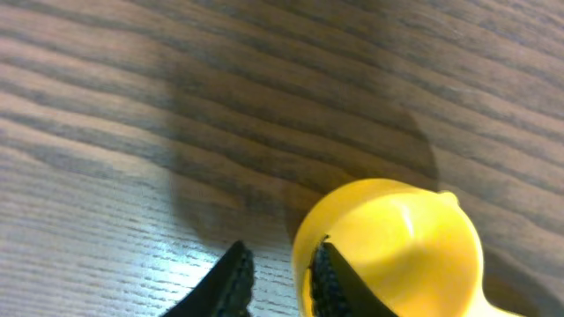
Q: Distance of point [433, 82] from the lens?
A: 11.6 centimetres
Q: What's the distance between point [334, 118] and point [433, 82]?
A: 4.4 centimetres
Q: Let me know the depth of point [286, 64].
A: 10.9 centimetres
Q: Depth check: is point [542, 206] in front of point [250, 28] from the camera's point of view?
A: no
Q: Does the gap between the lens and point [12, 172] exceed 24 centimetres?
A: no
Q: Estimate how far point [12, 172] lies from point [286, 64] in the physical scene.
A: 10.9 centimetres
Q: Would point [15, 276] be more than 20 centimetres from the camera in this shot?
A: no
